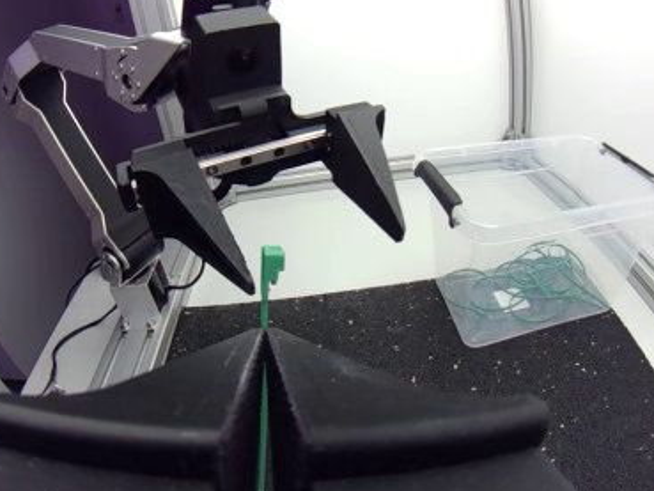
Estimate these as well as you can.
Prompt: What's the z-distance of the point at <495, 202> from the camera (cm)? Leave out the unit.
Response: 51

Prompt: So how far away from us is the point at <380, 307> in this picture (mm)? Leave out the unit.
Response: 514

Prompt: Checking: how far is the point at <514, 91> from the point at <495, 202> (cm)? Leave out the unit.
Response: 42

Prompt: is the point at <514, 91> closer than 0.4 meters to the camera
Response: nope

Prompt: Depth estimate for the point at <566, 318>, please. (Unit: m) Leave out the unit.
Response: 0.44

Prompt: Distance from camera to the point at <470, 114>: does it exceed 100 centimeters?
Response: nope

